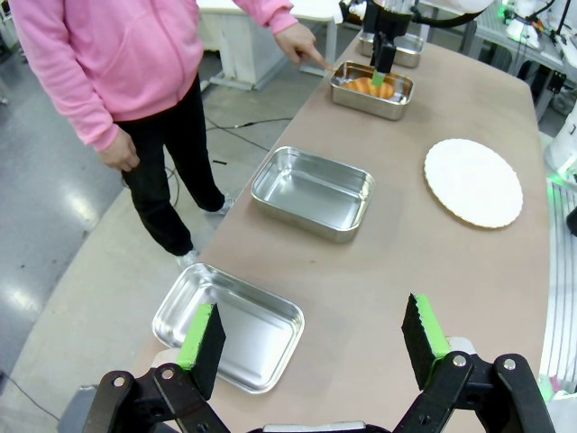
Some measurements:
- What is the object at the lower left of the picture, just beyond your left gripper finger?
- An empty, shallow metal tray
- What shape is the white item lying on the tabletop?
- Round, with a slightly wavy edge
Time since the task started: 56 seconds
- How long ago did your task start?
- 56 seconds ago
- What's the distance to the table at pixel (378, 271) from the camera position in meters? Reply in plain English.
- That's 0.496 m.
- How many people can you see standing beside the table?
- There is one person beside the table.
